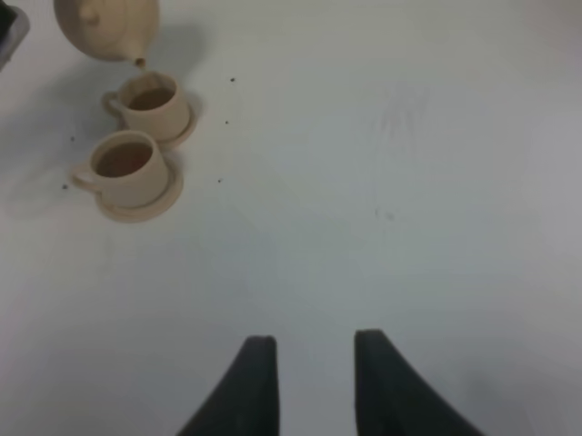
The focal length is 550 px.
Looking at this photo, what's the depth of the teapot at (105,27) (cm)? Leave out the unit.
41.7

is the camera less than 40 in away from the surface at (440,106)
yes

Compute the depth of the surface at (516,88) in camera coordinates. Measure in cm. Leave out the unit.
51.0

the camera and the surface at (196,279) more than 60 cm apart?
no

